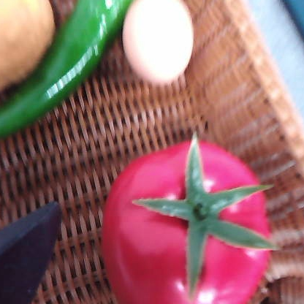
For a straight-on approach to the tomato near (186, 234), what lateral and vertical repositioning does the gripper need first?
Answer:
0.0 inches to the left; 0.5 inches down
